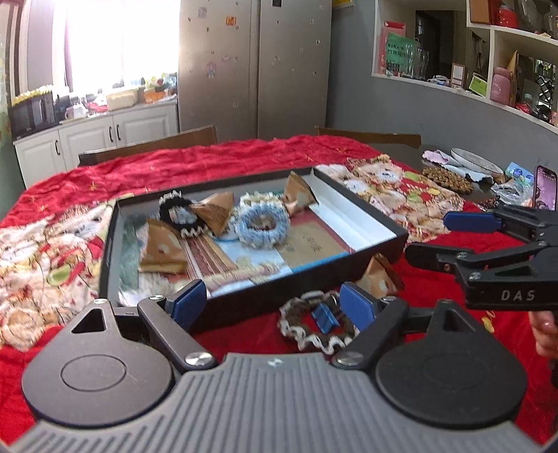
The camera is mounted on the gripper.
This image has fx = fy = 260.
* **pixel (122, 80) farther than pixel (347, 261) by:** 4 feet
* **extra depth of pixel (118, 32) over pixel (291, 261):** 4 feet
* **pixel (325, 55) camera depth:** 4 feet
* **pixel (292, 31) distance from viewpoint:** 4 feet
* **straight-line distance pixel (292, 31) to pixel (263, 166):** 4 feet
